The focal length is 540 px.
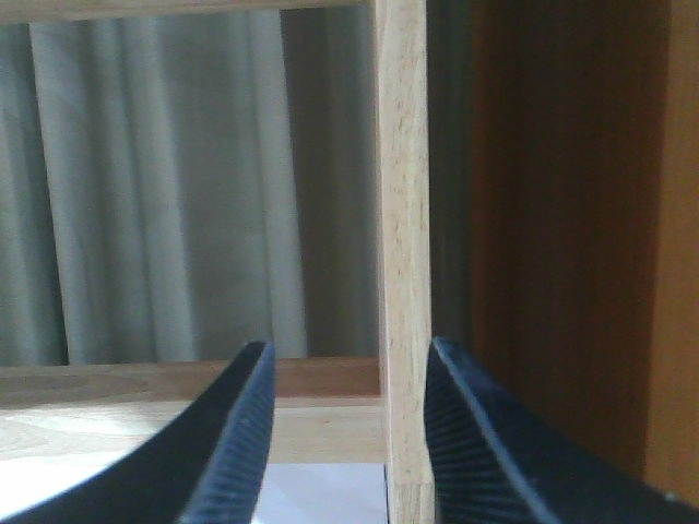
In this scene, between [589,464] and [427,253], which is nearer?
[589,464]

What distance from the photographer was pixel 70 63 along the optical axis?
22.77 inches

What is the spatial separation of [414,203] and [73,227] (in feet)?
1.73

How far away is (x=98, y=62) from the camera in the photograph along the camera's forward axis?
0.58m

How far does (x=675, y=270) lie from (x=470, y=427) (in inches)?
11.29

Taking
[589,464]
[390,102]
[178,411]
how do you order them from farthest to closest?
[178,411] > [390,102] > [589,464]

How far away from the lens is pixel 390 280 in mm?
195

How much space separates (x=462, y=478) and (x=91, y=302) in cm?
61.2

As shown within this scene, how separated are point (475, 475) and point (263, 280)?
0.56 meters

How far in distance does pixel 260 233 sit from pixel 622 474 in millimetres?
566

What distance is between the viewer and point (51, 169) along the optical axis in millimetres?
591

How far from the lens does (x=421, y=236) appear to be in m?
0.19

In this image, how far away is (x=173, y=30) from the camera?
0.57 metres

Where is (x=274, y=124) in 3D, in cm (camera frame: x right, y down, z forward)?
(-8.2, -13.2, 59.8)

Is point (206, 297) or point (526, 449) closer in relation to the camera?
point (526, 449)

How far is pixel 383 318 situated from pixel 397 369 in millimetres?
20

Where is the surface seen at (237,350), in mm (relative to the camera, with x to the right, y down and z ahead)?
(-128, 123, 623)

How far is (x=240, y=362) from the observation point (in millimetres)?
103

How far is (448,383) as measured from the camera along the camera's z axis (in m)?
0.10

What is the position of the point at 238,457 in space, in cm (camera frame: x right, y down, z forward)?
(-1.6, 3.1, 7.9)

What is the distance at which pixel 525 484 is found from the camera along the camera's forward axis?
65 millimetres

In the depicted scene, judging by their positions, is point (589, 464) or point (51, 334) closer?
point (589, 464)

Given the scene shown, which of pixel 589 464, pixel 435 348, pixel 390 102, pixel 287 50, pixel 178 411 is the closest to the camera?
pixel 589 464
